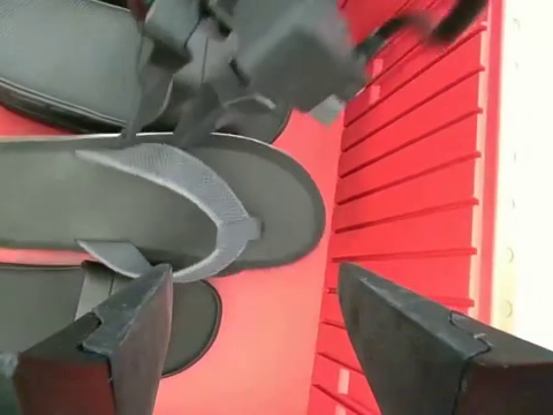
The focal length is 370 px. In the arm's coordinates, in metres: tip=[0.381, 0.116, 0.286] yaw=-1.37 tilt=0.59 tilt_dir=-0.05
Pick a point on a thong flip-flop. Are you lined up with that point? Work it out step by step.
Thong flip-flop: at (81, 189)
Where the gripper would land: (189, 290)
Error right in the picture ≈ -0.088 m
Error up in the picture ≈ 0.072 m
Picture right, in the arm's axes = (cos(yaw), sin(yaw)) = (cos(-1.37), sin(-1.37)) = (0.199, -0.980)
Picture up, in the arm's axes = (-sin(yaw), cos(yaw)) = (0.980, 0.199)
Move = error right · picture right + error up · picture up = -0.088 · (0.199, -0.980) + 0.072 · (0.980, 0.199) = (0.053, 0.101) m
New position = tip + move = (0.381, 0.116) + (0.053, 0.101) = (0.434, 0.217) m
Distance to move = √(0.053² + 0.101²) = 0.114 m
Lined up (within 0.02 m)? 0.114 ≥ 0.02, so no
